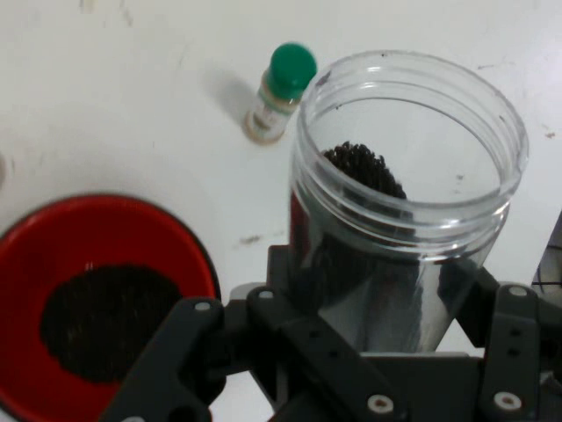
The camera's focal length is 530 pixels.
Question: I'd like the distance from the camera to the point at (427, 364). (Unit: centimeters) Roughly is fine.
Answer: 12

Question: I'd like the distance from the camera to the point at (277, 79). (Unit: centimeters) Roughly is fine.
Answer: 39

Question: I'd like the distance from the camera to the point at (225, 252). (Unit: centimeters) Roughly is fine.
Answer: 44

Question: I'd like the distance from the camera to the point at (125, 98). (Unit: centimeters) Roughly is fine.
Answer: 46

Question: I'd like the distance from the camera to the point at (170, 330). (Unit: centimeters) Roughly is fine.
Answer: 13

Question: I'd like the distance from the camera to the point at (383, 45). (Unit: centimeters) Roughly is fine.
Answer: 55

